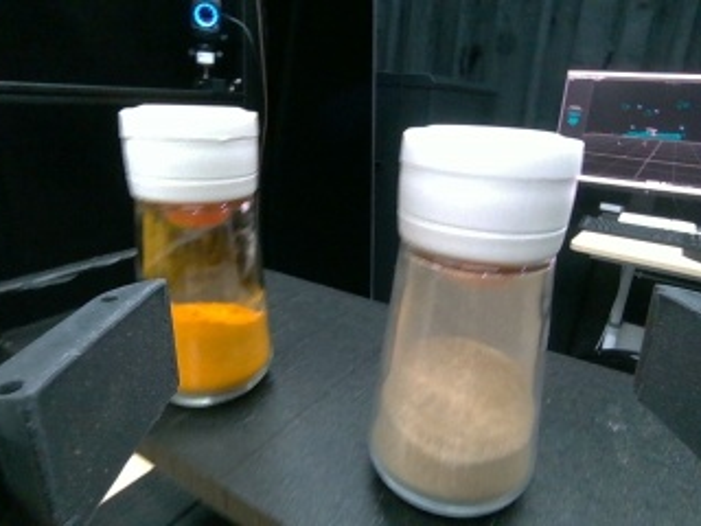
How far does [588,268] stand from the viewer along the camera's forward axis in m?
1.99

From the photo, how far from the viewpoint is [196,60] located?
125.8cm

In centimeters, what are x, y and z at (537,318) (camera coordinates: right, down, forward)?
(6.5, 1.9, 16.2)

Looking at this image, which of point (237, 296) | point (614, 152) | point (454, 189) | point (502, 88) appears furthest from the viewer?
point (502, 88)

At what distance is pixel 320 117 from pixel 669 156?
4.007 ft

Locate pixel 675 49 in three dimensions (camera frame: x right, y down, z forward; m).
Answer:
(1.188, -0.780, 1.699)

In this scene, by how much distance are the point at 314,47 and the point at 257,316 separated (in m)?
1.20

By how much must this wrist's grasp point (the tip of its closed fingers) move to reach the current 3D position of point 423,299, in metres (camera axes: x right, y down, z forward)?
(0.013, 0.006, 0.048)

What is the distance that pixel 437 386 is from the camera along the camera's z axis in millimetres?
165

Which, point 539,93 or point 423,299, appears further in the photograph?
point 539,93

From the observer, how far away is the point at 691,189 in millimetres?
1597

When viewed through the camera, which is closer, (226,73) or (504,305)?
(504,305)

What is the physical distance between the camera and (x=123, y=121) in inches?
7.60

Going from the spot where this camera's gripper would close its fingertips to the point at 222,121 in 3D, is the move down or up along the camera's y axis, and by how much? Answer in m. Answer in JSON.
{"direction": "up", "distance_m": 0.064}

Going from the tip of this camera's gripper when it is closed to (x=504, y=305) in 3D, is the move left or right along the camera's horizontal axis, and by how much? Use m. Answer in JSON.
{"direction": "right", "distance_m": 0.039}

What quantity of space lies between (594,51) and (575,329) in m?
1.15

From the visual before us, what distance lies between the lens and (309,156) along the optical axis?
1.37 meters

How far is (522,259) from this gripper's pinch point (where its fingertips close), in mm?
56

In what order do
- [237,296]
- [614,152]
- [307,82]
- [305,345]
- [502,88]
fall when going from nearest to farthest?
[237,296] < [305,345] < [307,82] < [614,152] < [502,88]

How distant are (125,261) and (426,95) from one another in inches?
56.11

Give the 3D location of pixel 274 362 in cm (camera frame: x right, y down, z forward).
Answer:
(-4.4, 5.8, 27.8)

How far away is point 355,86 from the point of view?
1.26 m

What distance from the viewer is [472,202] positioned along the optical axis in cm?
14.1

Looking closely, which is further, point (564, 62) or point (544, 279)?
point (564, 62)

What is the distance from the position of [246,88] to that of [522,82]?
128.2cm

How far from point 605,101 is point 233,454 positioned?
6.211 feet

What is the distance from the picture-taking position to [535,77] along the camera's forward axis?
6.595 ft
